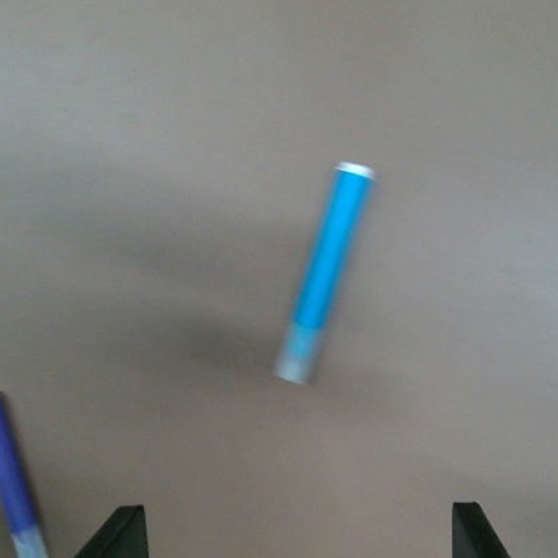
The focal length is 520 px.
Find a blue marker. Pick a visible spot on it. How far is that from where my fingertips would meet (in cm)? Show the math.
Where the fingertips would meet: at (300, 513), depth ≈ 16.4 cm
Blue marker: at (353, 180), depth ≈ 29.1 cm
Forward = object depth − fingertip depth = 29.1 − 16.4 = 12.7 cm
Right of the fingertips ≈ 2.1 cm
Down from the fingertips ≈ -14.0 cm
Distance = √(forward² + right² + down²) = √(12.7² + 2.1² + (-14.0)²) = 19.0 cm
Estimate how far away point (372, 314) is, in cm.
31.3
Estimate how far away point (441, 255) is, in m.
0.306
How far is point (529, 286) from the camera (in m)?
0.305
